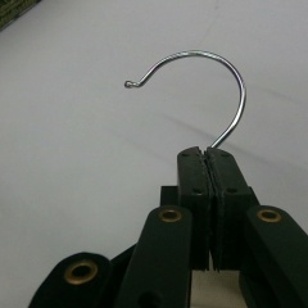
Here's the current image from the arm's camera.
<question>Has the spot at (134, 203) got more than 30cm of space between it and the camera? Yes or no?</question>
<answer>no</answer>
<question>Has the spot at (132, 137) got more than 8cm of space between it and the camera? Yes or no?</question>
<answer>yes</answer>
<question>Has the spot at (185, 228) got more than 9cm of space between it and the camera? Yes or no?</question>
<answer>no</answer>
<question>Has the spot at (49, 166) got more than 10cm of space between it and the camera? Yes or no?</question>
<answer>yes</answer>
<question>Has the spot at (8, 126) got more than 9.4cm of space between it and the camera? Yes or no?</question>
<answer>yes</answer>
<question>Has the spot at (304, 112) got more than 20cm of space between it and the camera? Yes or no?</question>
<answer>no</answer>
